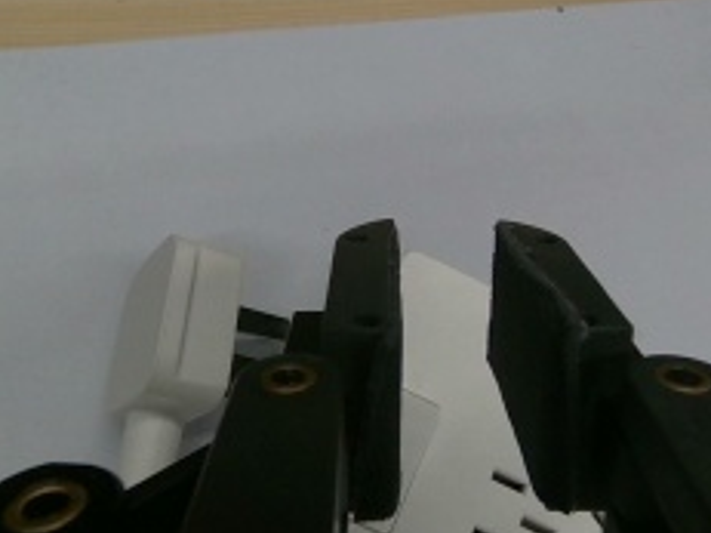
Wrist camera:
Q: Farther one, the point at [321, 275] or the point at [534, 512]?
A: The point at [321, 275].
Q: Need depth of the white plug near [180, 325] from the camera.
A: 13.6 centimeters.
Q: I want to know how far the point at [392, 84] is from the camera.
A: 21.4 centimeters.
